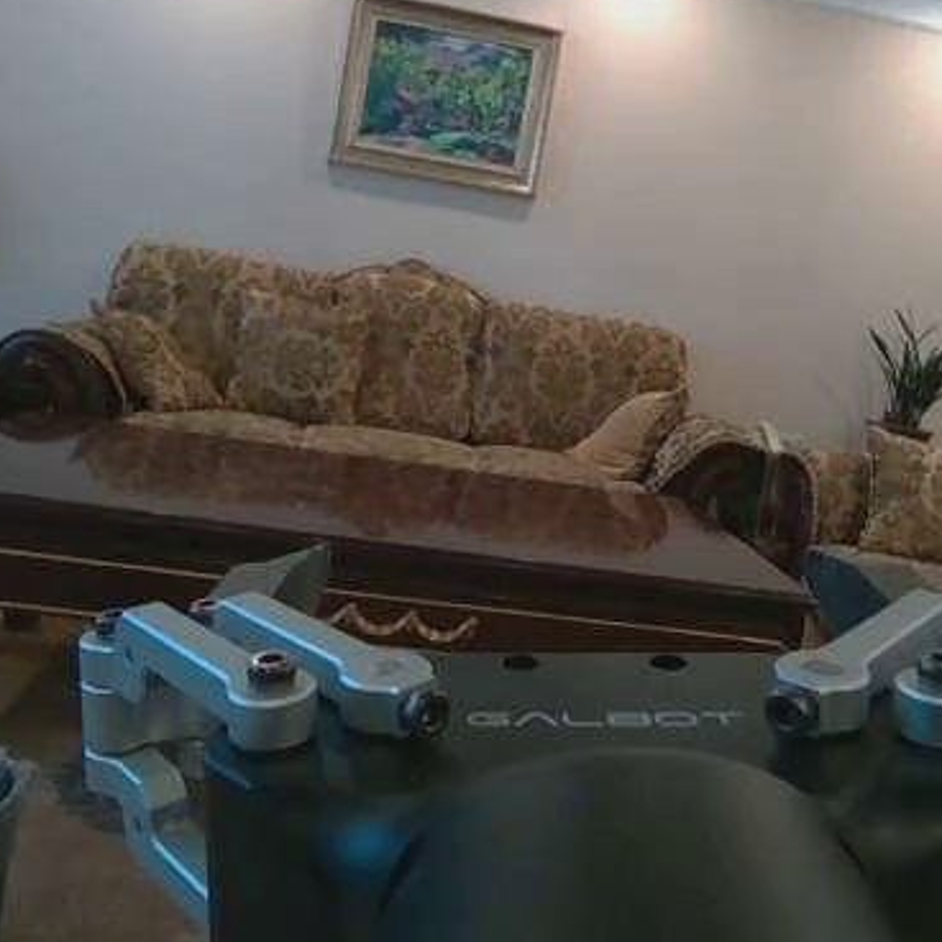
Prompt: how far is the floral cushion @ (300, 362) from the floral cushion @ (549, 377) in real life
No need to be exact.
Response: 87 centimetres

